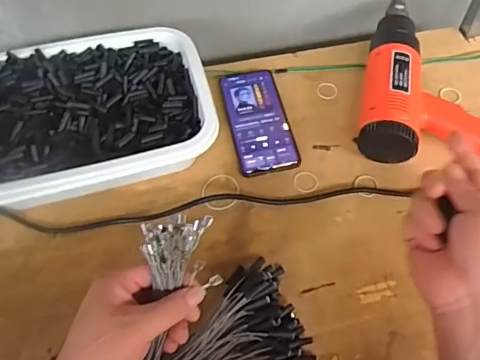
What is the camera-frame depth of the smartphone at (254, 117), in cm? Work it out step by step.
Edge pixels: (247, 72), (272, 172)
True span across the line of sight ≈ 13.7 cm
Span in the image = √((272 − 247)² + (172 − 72)²) = 103 px
Focal length ≈ 460 px
Depth = focal length × true span / span in the image = 460 × 13.7 / 103 = 61.2 cm
